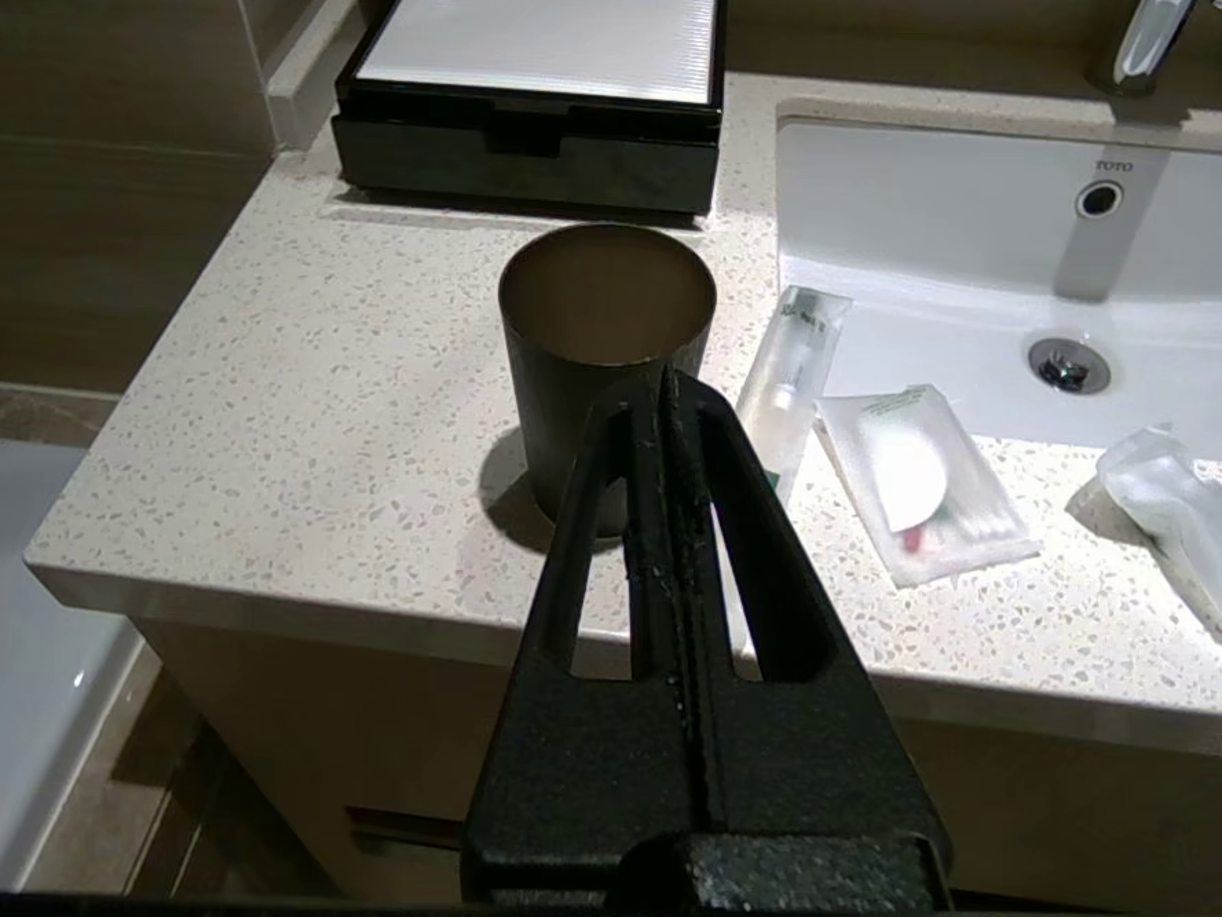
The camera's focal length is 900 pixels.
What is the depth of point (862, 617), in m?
0.356
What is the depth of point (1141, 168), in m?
0.632
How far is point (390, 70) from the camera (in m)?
0.509
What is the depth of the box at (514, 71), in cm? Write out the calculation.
True size ≈ 21.7 cm
Opposite edges: (349, 63), (724, 82)
Size in the image = √((724 − 349)² + (82 − 63)²) = 375 px
Distance from the camera = focal length × true size / size in the image = 900 × 21.7 / 375 = 52.1 cm
